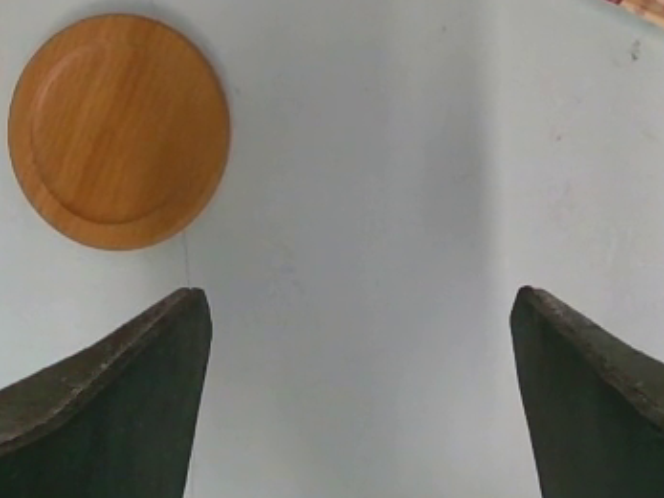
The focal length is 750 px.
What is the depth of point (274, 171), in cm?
27.9
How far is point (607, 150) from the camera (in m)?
0.259
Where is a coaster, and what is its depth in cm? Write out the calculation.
Location: (119, 131)
Edge pixels: (120, 16), (120, 249)
Apparent span = 249 - 16 = 233 px
True span ≈ 8.8 cm
Distance = focal length × true span / apparent span = 750 × 8.8 / 233 = 28.3 cm
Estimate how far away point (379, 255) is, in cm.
27.4
